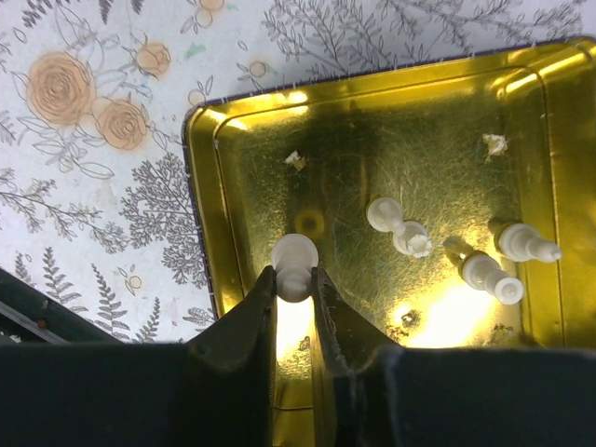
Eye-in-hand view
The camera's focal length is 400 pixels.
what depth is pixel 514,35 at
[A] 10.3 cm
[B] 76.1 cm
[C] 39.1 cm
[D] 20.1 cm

D

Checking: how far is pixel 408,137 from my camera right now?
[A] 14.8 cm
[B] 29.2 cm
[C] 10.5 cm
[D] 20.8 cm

D

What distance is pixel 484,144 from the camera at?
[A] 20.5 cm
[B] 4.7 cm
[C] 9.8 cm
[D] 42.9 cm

A

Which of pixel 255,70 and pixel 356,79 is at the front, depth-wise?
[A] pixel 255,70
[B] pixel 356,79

B

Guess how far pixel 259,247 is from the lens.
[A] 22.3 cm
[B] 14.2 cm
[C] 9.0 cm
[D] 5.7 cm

A

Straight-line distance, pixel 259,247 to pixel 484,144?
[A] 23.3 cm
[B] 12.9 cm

B

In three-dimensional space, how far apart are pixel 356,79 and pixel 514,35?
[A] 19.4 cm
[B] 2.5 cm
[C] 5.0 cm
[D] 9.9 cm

D

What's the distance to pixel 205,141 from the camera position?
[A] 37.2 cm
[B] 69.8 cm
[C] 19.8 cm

C

